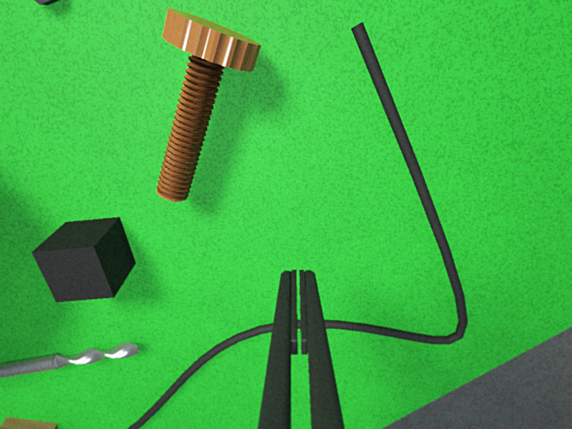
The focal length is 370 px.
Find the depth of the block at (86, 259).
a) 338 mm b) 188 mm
b
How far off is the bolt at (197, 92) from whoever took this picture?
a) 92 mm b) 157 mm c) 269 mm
b
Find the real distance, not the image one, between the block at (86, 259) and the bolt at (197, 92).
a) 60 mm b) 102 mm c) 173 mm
b
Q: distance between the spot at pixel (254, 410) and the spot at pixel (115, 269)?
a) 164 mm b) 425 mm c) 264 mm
a
